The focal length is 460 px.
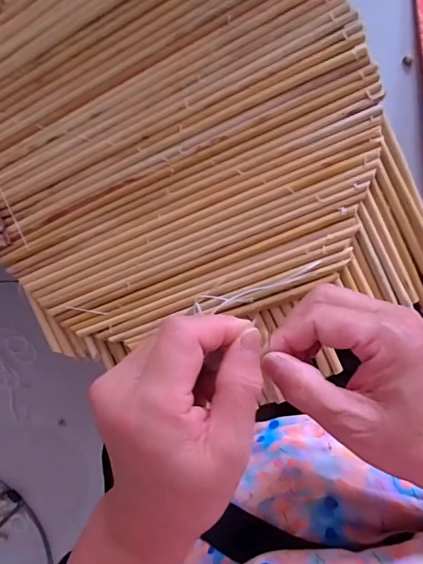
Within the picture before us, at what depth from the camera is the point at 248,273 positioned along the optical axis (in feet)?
1.224

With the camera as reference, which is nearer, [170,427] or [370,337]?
[170,427]

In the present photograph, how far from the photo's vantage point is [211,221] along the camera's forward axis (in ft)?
1.247

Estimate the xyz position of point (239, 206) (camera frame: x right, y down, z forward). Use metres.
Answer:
(0.023, -0.059, 0.375)

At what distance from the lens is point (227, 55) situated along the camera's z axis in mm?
370

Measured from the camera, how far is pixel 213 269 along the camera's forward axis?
0.380 meters

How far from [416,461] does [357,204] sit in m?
0.211

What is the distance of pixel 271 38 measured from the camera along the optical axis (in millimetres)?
364

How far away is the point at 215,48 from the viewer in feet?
1.215

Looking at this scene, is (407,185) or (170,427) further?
(407,185)

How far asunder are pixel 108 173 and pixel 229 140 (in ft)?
0.346

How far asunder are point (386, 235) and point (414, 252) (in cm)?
2.7

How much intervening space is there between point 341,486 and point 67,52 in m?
0.398

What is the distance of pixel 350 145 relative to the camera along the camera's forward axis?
1.174ft

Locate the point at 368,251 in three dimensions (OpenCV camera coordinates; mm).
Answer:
(125, -22, 366)

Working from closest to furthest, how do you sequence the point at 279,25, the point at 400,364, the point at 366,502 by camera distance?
the point at 400,364 → the point at 366,502 → the point at 279,25

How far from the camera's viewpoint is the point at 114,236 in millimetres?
394

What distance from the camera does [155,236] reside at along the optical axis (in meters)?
0.386

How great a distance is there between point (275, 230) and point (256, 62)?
0.128 meters

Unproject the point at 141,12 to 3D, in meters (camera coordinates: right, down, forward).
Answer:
(-0.054, -0.208, 0.377)

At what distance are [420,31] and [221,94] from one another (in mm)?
447

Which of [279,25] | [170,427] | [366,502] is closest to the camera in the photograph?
[170,427]

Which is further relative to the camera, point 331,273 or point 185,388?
point 331,273
